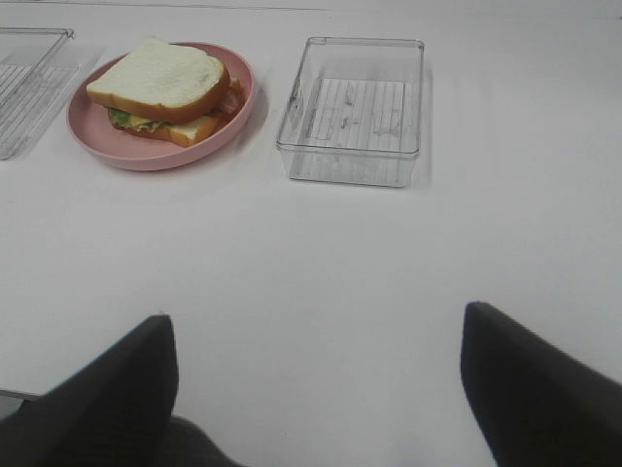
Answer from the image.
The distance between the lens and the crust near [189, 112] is forty-nine centimetres.
